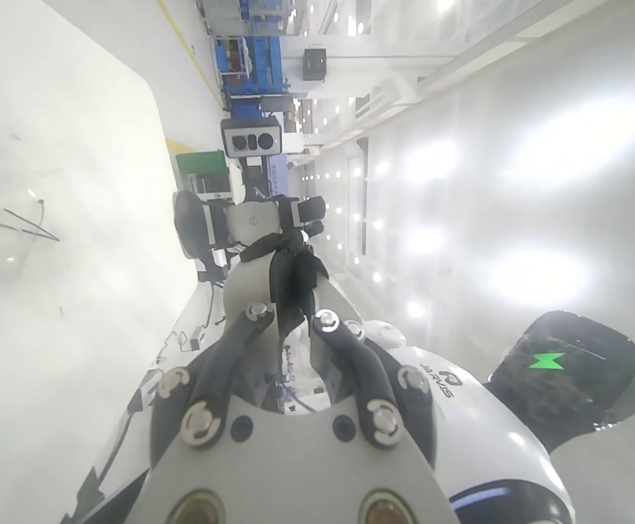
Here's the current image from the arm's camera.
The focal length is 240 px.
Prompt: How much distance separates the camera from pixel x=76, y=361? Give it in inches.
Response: Estimated at 10.2 in.

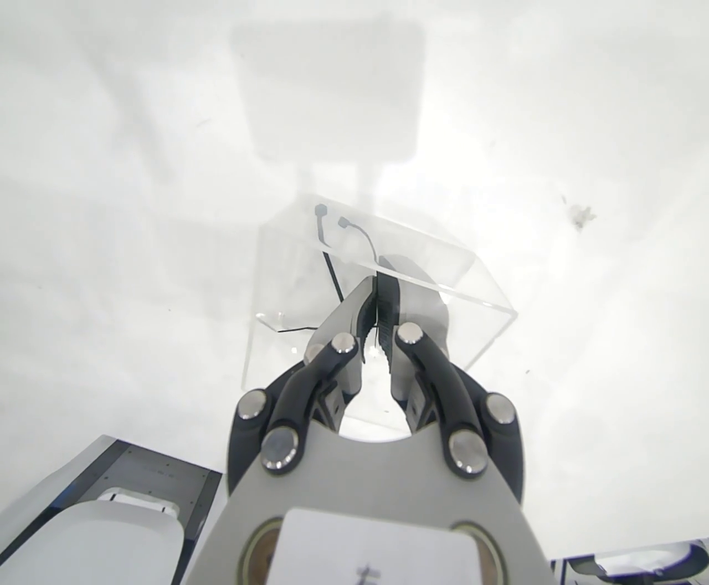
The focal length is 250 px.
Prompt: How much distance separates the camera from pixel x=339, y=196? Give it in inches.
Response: Estimated at 4.4 in.

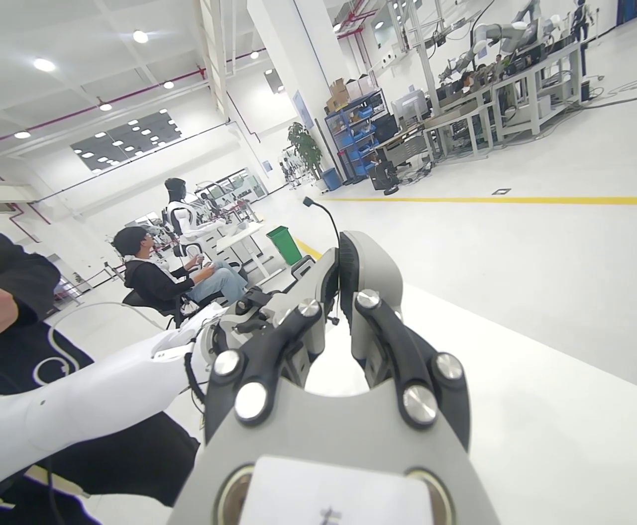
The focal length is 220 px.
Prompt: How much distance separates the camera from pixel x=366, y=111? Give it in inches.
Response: Estimated at 171.1 in.

